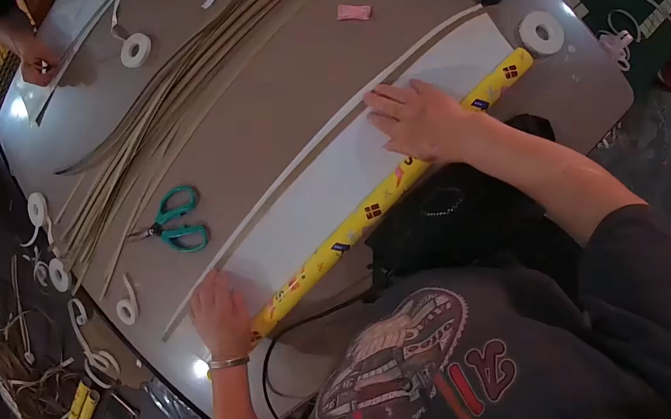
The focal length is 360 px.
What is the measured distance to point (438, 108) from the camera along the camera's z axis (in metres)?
0.374

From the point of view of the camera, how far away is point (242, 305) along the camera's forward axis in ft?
1.689

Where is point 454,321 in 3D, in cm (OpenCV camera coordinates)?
(8.8, 8.4, 25.0)

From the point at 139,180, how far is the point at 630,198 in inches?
25.59

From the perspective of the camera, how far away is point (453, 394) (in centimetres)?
19.6

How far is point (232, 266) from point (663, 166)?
156.3 centimetres

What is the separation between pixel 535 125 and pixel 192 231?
1.680 feet

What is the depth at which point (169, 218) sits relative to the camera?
522 mm

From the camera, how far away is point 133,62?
483 mm

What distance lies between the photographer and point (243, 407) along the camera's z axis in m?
0.423

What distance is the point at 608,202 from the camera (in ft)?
0.848

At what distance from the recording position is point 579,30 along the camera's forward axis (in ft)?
1.318

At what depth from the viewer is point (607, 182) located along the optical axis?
26.1 centimetres

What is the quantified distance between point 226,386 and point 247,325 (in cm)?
9.9

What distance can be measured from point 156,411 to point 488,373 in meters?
0.730

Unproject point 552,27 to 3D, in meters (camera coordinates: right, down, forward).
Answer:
(0.299, -0.271, 0.402)

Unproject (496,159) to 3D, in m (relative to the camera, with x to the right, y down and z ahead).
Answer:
(0.163, -0.054, 0.343)
